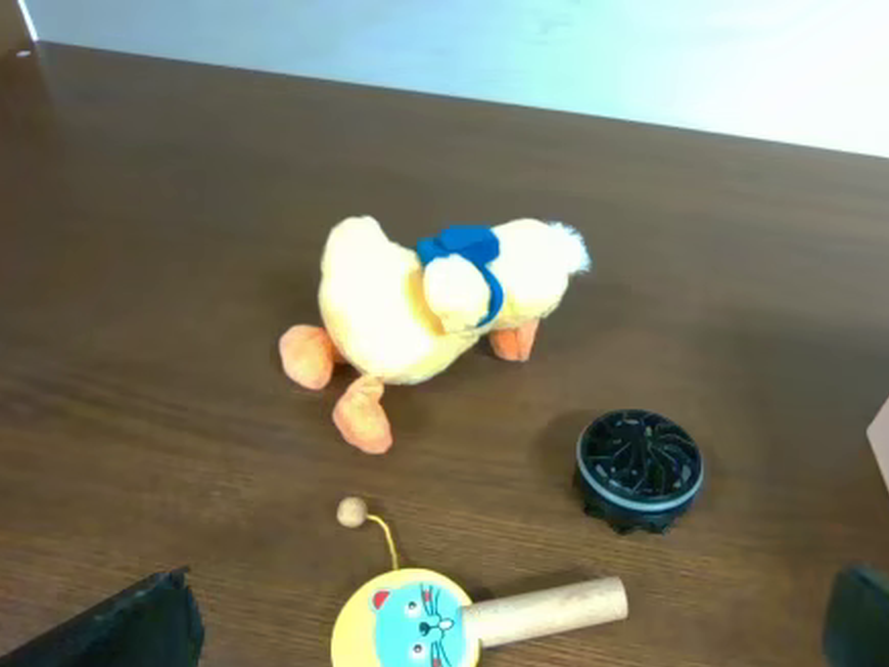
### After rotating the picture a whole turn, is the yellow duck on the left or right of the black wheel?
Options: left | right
left

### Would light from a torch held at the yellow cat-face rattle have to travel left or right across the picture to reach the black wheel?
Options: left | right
right

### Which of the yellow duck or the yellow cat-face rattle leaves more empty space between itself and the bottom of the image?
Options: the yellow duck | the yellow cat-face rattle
the yellow duck

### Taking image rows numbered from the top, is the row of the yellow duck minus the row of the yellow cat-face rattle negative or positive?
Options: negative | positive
negative

